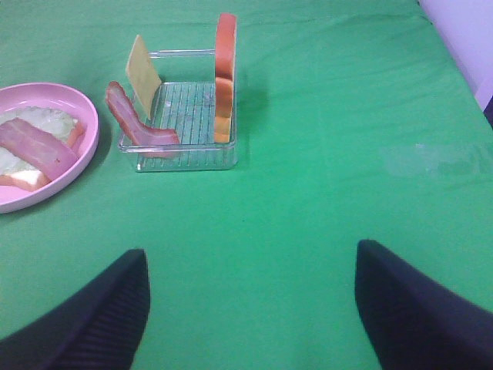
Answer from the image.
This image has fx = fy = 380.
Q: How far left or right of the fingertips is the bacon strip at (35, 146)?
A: 9.5 in left
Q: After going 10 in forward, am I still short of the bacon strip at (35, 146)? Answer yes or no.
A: Yes
